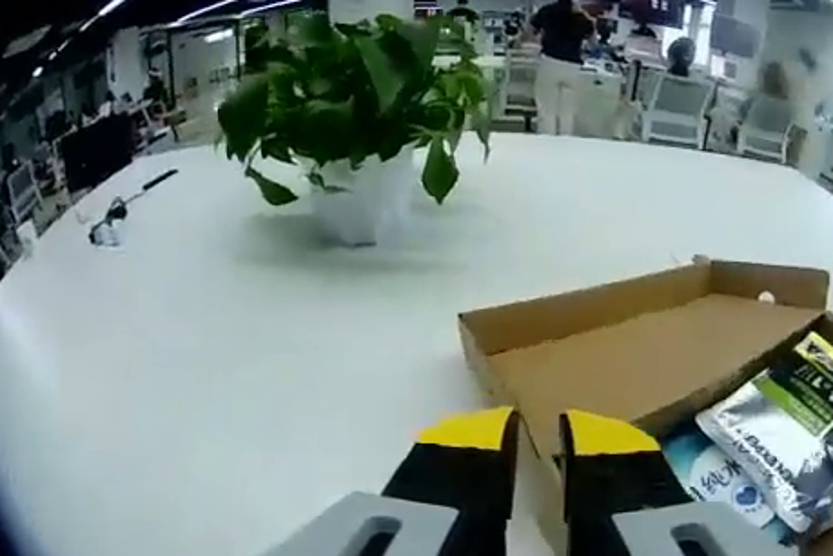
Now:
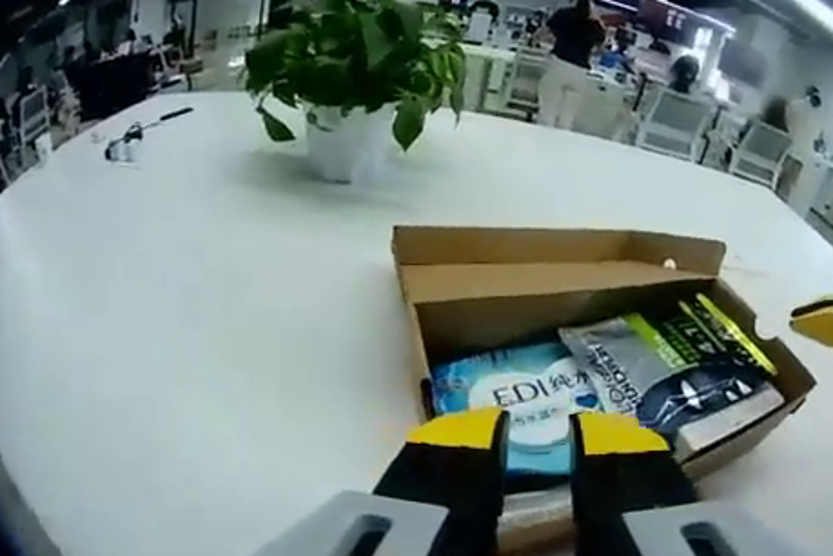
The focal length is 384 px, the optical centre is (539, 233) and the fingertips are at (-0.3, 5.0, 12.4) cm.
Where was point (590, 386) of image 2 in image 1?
[746, 478]
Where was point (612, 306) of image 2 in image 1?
[738, 372]
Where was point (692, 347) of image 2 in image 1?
[825, 402]
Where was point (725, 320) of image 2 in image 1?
out of view
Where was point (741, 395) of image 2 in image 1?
out of view
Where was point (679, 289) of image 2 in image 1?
[795, 335]
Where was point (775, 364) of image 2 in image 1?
out of view
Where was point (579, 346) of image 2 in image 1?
[721, 431]
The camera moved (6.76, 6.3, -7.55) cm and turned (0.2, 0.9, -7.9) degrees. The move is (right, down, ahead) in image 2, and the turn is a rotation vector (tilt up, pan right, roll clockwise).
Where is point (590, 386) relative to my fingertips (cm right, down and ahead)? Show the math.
In image 1: (746, 478)
Lens distortion: too large to triangulate
Depth ~ 25.4 cm
Right of the camera ~ 3.6 cm
Down from the camera ~ 10.8 cm
Offset = (right, down, depth) - fingertips = (3.6, 10.8, 25.4) - (-0.3, 5.0, 12.4) = (3.9, 5.8, 13.0) cm
If I closed now, would that point be between the fingertips? no
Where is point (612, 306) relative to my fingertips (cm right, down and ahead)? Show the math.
In image 1: (738, 372)
Lens distortion: too large to triangulate
Depth ~ 31.2 cm
Right of the camera ~ 6.1 cm
Down from the camera ~ 6.1 cm
Offset = (right, down, depth) - fingertips = (6.1, 6.1, 31.2) - (-0.3, 5.0, 12.4) = (6.4, 1.1, 18.8) cm
If I closed now, would that point be between the fingertips? no
